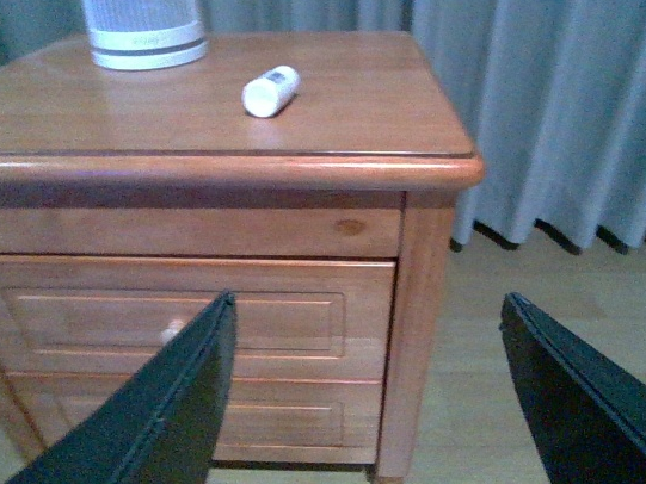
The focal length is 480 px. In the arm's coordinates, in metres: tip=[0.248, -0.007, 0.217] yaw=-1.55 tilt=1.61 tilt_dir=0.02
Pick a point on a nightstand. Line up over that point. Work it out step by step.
Nightstand: at (342, 101)
Where the gripper would land: below the picture
Error right in the picture ~ 0.001 m
Error up in the picture ~ 0.330 m
Picture right, in the arm's axes = (cos(yaw), sin(yaw)) = (cos(-1.55), sin(-1.55)) = (0.021, -1.000)
Picture up, in the arm's axes = (-sin(yaw), cos(yaw)) = (1.000, 0.021)
Move = error right * picture right + error up * picture up = 0.001 * (0.021, -1.000) + 0.330 * (1.000, 0.021) = (0.330, 0.006) m
Goal = tip + move = (0.248, -0.007) + (0.330, 0.006) = (0.578, -0.001) m
Distance to move = sqrt(0.330**2 + 0.006**2) = 0.330 m
Lined up before moving (within 0.02 m)? 0.330 >= 0.02, so no
